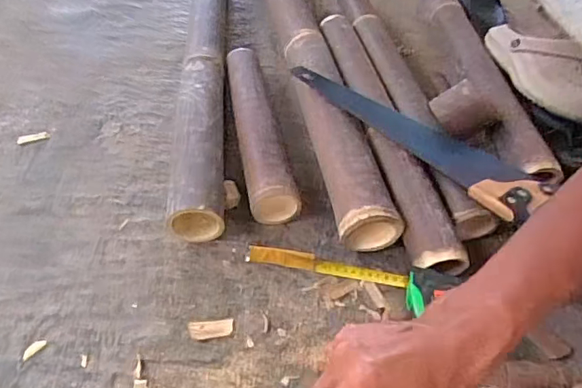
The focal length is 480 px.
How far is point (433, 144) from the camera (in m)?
0.69
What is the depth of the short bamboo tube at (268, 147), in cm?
76.2
